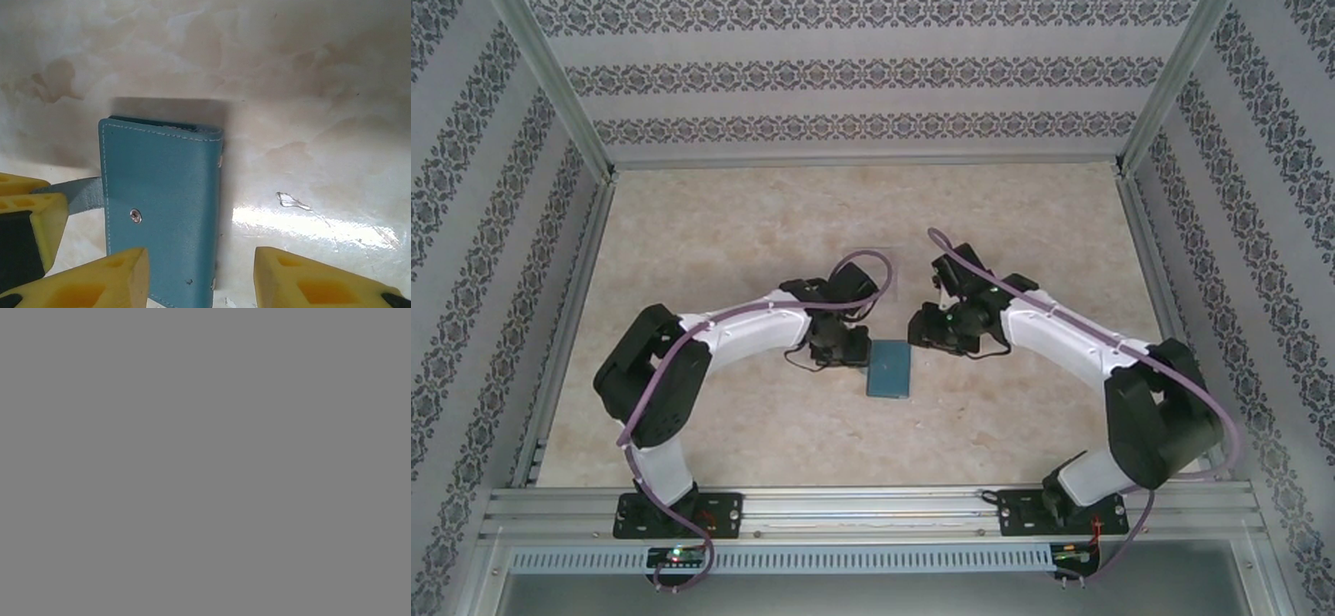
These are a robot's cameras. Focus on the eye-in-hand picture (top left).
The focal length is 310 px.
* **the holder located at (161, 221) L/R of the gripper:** left
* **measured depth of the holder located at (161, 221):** 161 mm
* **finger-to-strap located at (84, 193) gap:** 111 mm
